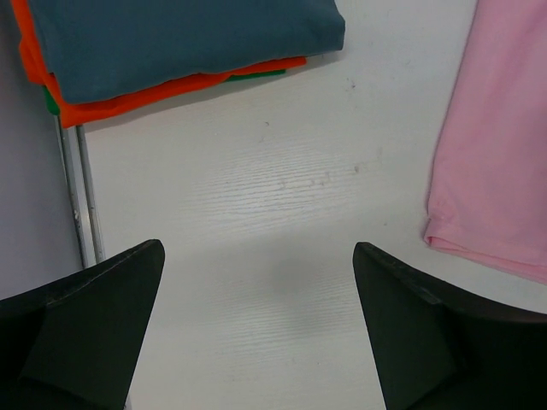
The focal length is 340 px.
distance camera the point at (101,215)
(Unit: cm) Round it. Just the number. 36
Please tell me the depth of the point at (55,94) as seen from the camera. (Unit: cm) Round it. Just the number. 31
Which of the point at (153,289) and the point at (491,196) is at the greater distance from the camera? point at (491,196)
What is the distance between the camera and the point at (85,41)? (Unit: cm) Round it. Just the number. 29
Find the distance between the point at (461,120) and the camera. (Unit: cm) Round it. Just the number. 33
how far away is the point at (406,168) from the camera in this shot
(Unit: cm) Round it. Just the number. 34
